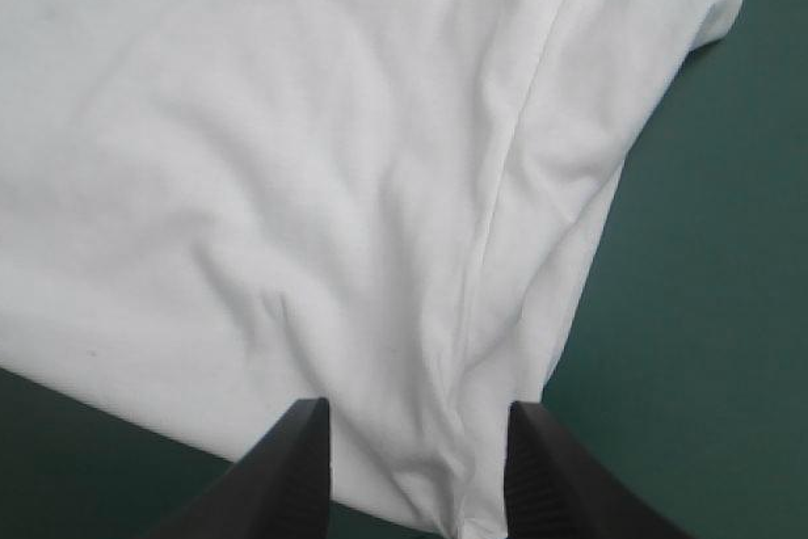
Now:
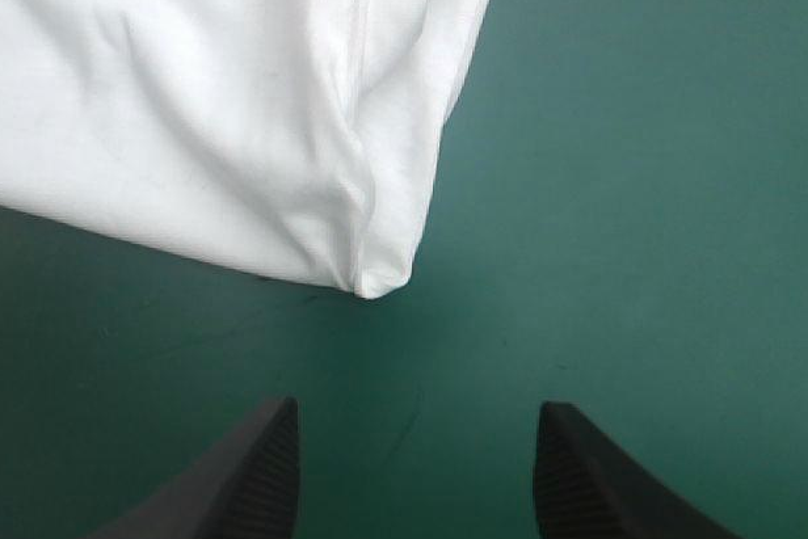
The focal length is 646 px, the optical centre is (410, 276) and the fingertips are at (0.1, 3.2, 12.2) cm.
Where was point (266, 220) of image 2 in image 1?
[382, 473]
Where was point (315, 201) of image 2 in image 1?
[421, 466]
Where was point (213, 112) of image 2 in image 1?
[344, 377]
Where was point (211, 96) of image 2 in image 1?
[344, 363]
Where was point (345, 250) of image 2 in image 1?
[447, 507]
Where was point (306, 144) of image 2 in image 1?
[414, 418]
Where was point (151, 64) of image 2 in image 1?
[300, 334]
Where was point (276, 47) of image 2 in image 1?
[397, 328]
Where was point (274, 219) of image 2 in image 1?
[388, 473]
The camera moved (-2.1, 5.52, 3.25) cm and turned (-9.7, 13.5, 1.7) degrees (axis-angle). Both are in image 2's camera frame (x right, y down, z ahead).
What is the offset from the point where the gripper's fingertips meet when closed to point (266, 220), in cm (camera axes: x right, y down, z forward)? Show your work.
Match in image 1: (382, 473)
Lens distortion: small
With the camera's turn undone = (382, 473) rotated by (9.7, -13.5, -1.7) degrees = (233, 366)
Parallax in y = 366 - 220 = 146 px
Pixels from centre = 366 - 276 = 90 px
Depth = (focal length * move down - pixels from centre * move ahead) / parallax = (646 * 5.52 - 90 * 3.25) / 146 = (3565.92 - 292.5) / 146 = 3273.42 / 146 = 22.4 cm
Right of the camera = (x - centre x) * depth / focal length = (266 - 410) * 22.4 / 646 = -5.0 cm
Down from the camera = (y - centre y) * depth / focal length = (220 - 276) * 22.4 / 646 = -1.9 cm
From the fingertips = (right, down, depth) - fingertips = (-5.0, -1.9, 22.4) - (0.1, 3.2, 12.2) = (-5.1, -5.1, 10.2) cm
Would the fingertips close on that exact spot? no
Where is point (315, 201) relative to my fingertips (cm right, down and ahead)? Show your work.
Match in image 1: (421, 466)
Lens distortion: small
With the camera's turn undone = (421, 466) rotated by (9.7, -13.5, -1.7) degrees = (272, 356)
Parallax in y = 356 - 201 = 155 px
Pixels from centre = 356 - 276 = 80 px
Depth = (focal length * move down - pixels from centre * move ahead) / parallax = (646 * 5.52 - 80 * 3.25) / 155 = (3565.92 - 260) / 155 = 3305.92 / 155 = 21.3 cm
Right of the camera = (x - centre x) * depth / focal length = (315 - 410) * 21.3 / 646 = -3.1 cm
Down from the camera = (y - centre y) * depth / focal length = (201 - 276) * 21.3 / 646 = -2.5 cm
From the fingertips = (right, down, depth) - fingertips = (-3.1, -2.5, 21.3) - (0.1, 3.2, 12.2) = (-3.2, -5.7, 9.1) cm
Would the fingertips close on that exact spot? no
